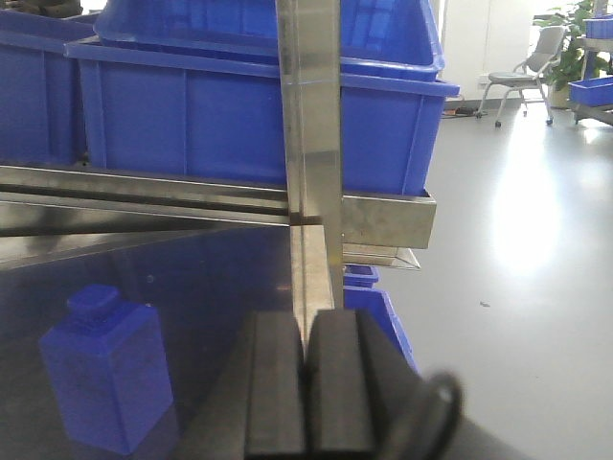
Q: is the spot at pixel (592,219) nearer to camera compared to the spot at pixel (531,375)
Answer yes or no.
A: No.
Q: is the spot at pixel (331,23) nearer to camera compared to the spot at pixel (561,349)
Answer yes or no.
A: Yes.
Q: is the spot at pixel (20,36) nearer to camera compared to the spot at pixel (488,332)
Answer yes or no.
A: Yes.
